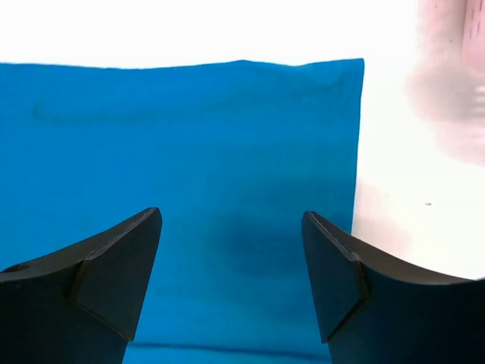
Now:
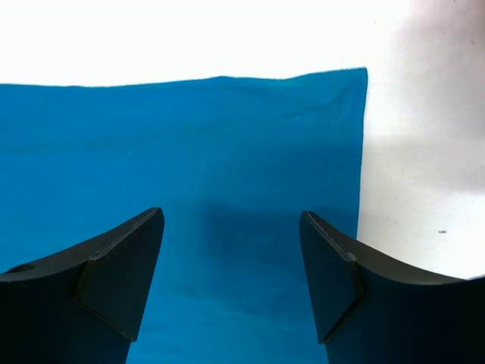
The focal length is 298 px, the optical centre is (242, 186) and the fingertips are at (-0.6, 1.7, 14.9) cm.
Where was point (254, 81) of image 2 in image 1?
[269, 65]
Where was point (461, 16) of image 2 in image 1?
[441, 19]
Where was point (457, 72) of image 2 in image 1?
[438, 65]
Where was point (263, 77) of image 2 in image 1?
[277, 63]
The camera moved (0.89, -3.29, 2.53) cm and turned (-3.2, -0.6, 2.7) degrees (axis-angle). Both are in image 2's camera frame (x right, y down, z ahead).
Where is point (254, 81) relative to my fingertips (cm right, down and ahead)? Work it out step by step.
In image 1: (269, 65)
Lens distortion: small
Without the rotation = (269, 65) rotated by (3.2, 0.6, -2.7) degrees = (267, 44)
Shift in y = 44 - 81 = -37 px
Pixels from centre = 44 - 186 = -142 px
Depth = (focal length * move down - pixels from centre * move ahead) / shift = (298 * (-3.29) - (-142) * 2.53) / (-37) = (-980.42 - (-359.26)) / (-37) = -621.16 / (-37) = 16.8 cm
Right of the camera = (x - centre x) * depth / focal length = (254 - 242) * 16.8 / 298 = 0.7 cm
Down from the camera = (y - centre y) * depth / focal length = (81 - 186) * 16.8 / 298 = -5.9 cm
Offset = (right, down, depth) - fingertips = (0.7, -5.9, 16.8) - (-0.6, 1.7, 14.9) = (1.3, -7.6, 1.9) cm
Would closing now pinch that exact spot? no
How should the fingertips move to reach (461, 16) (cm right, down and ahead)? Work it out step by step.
In image 1: (441, 19)
Lens distortion: small
Without the rotation = (441, 19) rotated by (3.2, 0.6, -2.7) degrees = (444, -15)
Shift in y = -15 - 16 = -31 px
Pixels from centre = -15 - 186 = -201 px
Depth = (focal length * move down - pixels from centre * move ahead) / shift = (298 * (-3.29) - (-201) * 2.53) / (-31) = (-980.42 - (-508.53)) / (-31) = -471.89 / (-31) = 15.2 cm
Right of the camera: about 11.3 cm
Down from the camera: about -8.8 cm
Offset = (right, down, depth) - fingertips = (11.3, -8.8, 15.2) - (-0.6, 1.7, 14.9) = (11.9, -10.5, 0.3) cm
Would closing now pinch that exact spot? no
